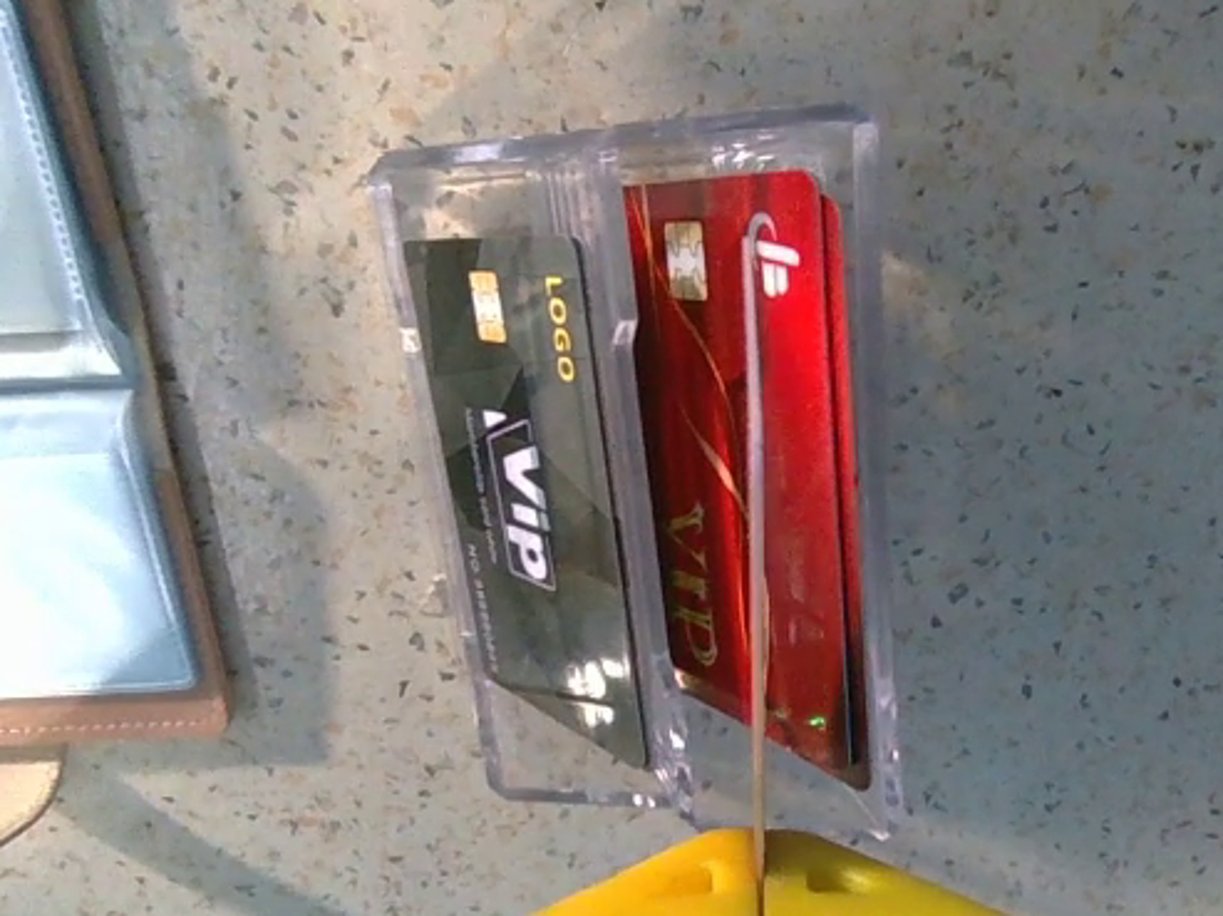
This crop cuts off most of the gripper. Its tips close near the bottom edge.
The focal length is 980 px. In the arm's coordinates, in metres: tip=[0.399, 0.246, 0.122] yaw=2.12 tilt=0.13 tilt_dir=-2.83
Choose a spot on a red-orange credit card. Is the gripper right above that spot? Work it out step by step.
Red-orange credit card: pixel (708, 237)
Spot straight below the gripper: (747, 613)
Error right in the picture ≈ -0.005 m
Error up in the picture ≈ 0.057 m
Picture right, in the arm's axes = (cos(yaw), sin(yaw)) = (cos(2.12), sin(2.12)) = (-0.522, 0.853)
Picture up, in the arm's axes = (-sin(yaw), cos(yaw)) = (-0.853, -0.522)
Move = error right × picture right + error up × picture up = -0.005 × (-0.522, 0.853) + 0.057 × (-0.853, -0.522) = (-0.046, -0.034) m
Goal = tip + move = (0.399, 0.246) + (-0.046, -0.034) = (0.353, 0.212) m
Distance to move = √((-0.046)² + (-0.034)²) = 0.057 m
Lined up (within 0.02 m)? 0.057 ≥ 0.02, so no
